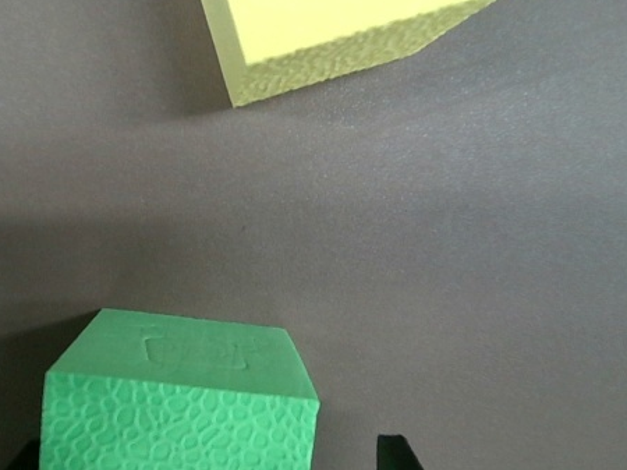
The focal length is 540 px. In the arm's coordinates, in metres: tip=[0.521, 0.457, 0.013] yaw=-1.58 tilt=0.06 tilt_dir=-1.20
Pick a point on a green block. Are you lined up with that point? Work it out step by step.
Green block: at (176, 463)
Going straight down, the gripper lands at: (218, 446)
Gap right in the image ≈ -0.008 m
Gap up in the image ≈ 0.019 m, ignoring height (the point only appears below the landing spot because of the viewpoint)
Image right, in the arm's axes = (cos(yaw), sin(yaw)) = (cos(-1.58), sin(-1.58)) = (-0.009, -1.000)
Image up, in the arm's axes = (-sin(yaw), cos(yaw)) = (1.000, -0.009)
Move = gap right × image right + gap up × image up = -0.008 × (-0.009, -1.000) + 0.019 × (1.000, -0.009) = (0.019, 0.008) m
New position = tip + move = (0.521, 0.457) + (0.019, 0.008) = (0.540, 0.465) m
Distance to move = √(0.019² + 0.008²) = 0.021 m
Lined up (within 0.02 m)? 0.021 ≥ 0.02, so no
